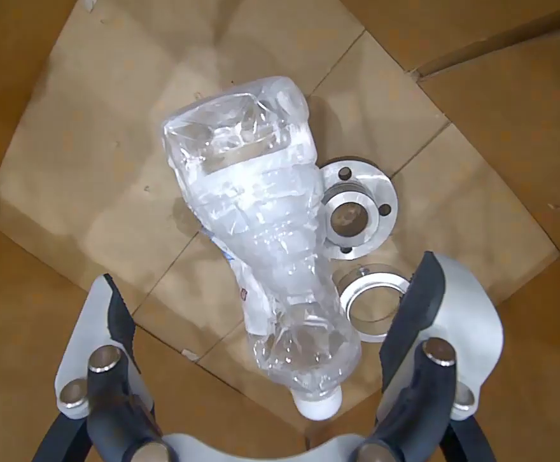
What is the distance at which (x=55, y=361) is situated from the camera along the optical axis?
0.505 ft

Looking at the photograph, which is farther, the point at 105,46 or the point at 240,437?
the point at 240,437

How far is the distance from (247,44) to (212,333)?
17.6 centimetres

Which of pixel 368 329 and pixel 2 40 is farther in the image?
pixel 368 329

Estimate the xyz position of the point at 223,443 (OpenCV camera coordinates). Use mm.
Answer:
(-35, 132, 183)

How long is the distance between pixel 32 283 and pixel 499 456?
269 millimetres

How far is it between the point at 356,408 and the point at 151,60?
0.262 meters

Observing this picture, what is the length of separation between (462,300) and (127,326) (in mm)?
101

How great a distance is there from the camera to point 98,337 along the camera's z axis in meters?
0.088

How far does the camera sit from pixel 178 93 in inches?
6.29

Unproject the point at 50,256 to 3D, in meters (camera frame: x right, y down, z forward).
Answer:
(-0.147, 0.018, 0.193)

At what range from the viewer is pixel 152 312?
20.7 cm

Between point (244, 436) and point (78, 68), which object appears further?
point (244, 436)

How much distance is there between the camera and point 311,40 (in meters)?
0.149

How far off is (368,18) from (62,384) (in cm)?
17.3

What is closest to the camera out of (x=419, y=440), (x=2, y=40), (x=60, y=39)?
(x=419, y=440)

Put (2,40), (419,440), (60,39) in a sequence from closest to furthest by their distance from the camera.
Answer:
(419,440) → (2,40) → (60,39)

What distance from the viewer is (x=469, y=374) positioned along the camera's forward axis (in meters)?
0.075

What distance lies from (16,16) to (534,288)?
0.296 meters

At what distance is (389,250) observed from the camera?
0.606ft

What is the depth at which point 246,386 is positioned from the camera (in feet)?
0.740

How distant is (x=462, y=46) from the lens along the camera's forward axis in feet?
0.316

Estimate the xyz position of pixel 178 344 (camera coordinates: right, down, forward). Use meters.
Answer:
(-0.073, 0.083, 0.217)
